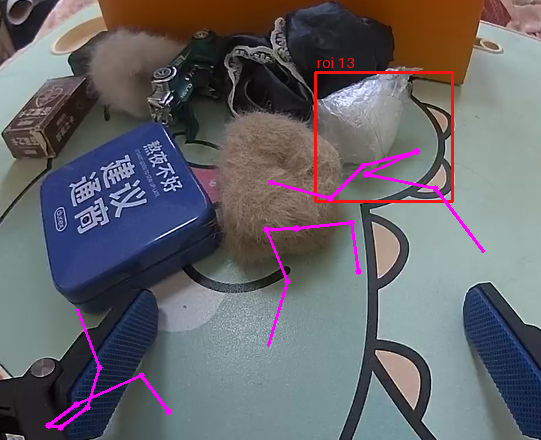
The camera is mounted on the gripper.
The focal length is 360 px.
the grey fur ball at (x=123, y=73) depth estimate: 161 mm
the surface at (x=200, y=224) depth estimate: 120 mm
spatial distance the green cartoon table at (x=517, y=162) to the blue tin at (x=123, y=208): 176 mm
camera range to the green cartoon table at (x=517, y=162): 146 mm
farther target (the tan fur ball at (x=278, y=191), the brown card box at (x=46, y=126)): The brown card box
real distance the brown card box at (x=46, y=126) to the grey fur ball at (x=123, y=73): 53 mm
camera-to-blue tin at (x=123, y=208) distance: 124 mm
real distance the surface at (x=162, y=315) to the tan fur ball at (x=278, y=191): 60 mm
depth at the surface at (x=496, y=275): 115 mm
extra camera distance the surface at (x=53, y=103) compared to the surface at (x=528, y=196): 42 mm
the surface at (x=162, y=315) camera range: 121 mm
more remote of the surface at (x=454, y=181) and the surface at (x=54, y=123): The surface at (x=54, y=123)
